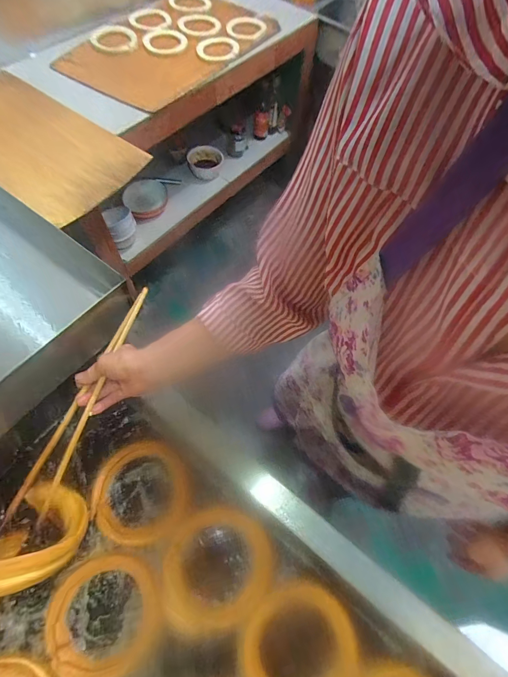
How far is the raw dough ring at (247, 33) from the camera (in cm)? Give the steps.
Edge pixels: (225, 26), (266, 30)
True size: about 13.7 cm
Apparent size = sqrt((266 - 225)^2 + (30 - 26)^2) = 41 px
Focal length: about 330 px
Distance = focal length * true size / apparent size = 330 * 13.7 / 41 = 110.3 cm
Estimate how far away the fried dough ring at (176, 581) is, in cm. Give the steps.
Edge pixels: (217, 506), (217, 635)
True size: about 19.2 cm
Apparent size = 635 - 506 = 129 px
Distance = focal length * true size / apparent size = 330 * 19.2 / 129 = 49.1 cm
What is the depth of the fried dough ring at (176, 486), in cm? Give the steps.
Edge pixels: (142, 440), (141, 547)
True size: about 17.1 cm
Apparent size = sqrt((142 - 141)^2 + (547 - 440)^2) = 107 px
Distance = focal length * true size / apparent size = 330 * 17.1 / 107 = 52.7 cm
